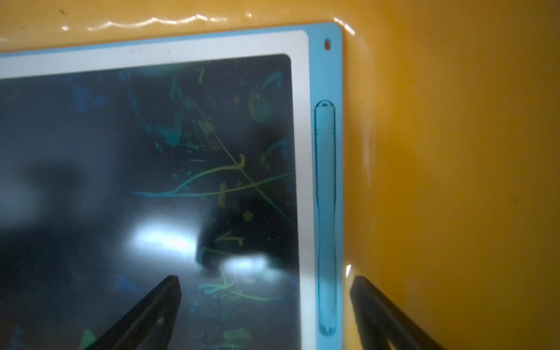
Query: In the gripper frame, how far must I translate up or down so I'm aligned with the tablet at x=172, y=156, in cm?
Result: up 5.1
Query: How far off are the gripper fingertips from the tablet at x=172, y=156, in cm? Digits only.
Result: 7.7
